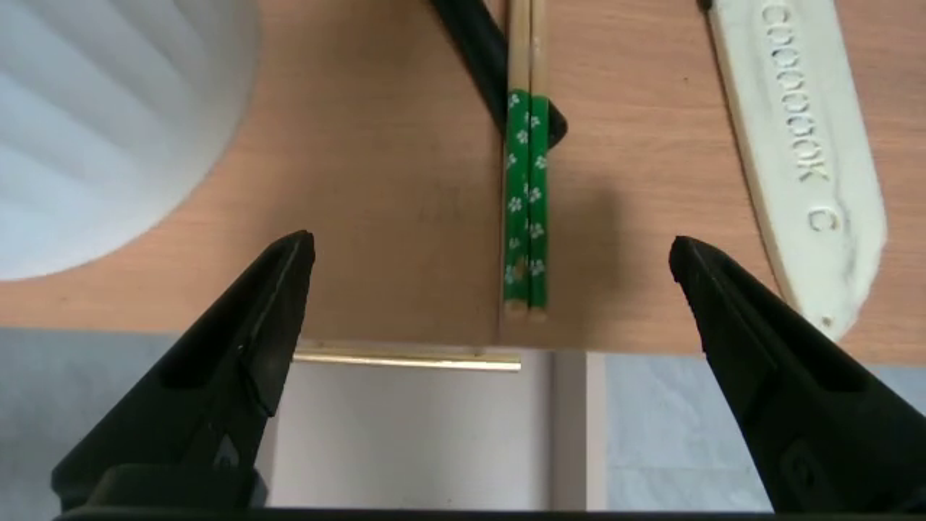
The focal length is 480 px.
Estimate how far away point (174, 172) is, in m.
0.17
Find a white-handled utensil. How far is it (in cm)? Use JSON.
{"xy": [803, 159], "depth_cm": 18.1}
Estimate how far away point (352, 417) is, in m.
0.55
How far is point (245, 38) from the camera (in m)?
0.18
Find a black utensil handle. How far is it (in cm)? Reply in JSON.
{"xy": [470, 52], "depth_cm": 19.3}
